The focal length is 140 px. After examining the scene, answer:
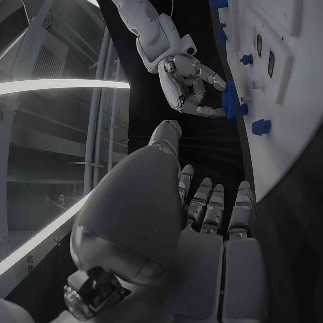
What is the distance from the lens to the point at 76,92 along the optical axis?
1927 mm

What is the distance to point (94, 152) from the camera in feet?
6.469

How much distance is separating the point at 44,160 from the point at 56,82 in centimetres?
96.5

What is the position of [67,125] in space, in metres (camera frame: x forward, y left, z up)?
(1.850, 1.506, 0.431)

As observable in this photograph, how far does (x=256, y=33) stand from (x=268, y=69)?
0.119 ft

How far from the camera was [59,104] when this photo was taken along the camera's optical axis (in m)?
1.708

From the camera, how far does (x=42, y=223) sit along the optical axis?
1653mm

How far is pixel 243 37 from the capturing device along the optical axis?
150 millimetres

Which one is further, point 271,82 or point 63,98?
point 63,98

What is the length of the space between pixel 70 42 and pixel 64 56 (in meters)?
0.272

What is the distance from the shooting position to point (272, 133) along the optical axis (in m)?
0.121

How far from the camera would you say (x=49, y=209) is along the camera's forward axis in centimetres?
176.3

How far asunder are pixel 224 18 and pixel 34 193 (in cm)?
256.4

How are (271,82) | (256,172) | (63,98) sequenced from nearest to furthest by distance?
(271,82)
(256,172)
(63,98)

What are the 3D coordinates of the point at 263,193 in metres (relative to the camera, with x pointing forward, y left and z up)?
(0.160, -0.140, -0.039)

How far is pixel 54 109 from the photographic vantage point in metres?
1.649

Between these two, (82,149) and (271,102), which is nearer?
(271,102)

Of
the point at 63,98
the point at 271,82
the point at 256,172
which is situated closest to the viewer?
the point at 271,82

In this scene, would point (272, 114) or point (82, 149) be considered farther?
point (82, 149)

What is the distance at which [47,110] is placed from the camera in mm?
1555

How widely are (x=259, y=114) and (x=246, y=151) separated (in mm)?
120

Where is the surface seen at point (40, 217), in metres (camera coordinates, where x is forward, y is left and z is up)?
(1.633, 1.917, -0.796)

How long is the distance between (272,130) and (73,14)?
3323 mm
